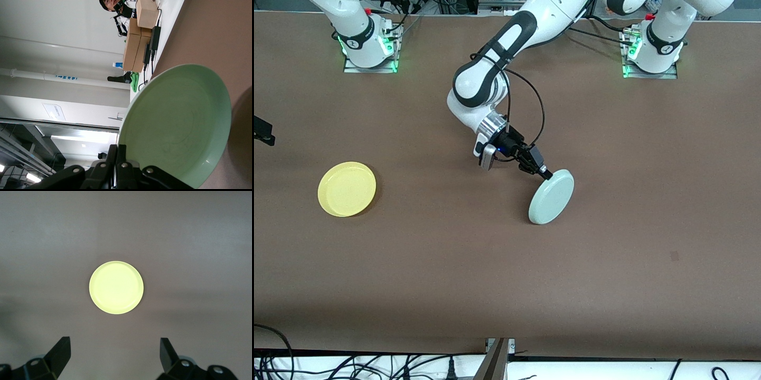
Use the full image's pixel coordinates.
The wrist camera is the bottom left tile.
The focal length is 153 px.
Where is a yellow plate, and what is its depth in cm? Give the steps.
Position in the image: (116, 287)
Edges: (89, 287), (143, 287)
Size in pixels = 143 - 89 = 54 px
Actual size ~ 18.5 cm
Distance = focal length * actual size / size in pixels = 153 * 18.5 / 54 = 52.4 cm
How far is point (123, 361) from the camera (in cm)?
58.4
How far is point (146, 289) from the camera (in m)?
0.531
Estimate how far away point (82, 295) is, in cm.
53.5
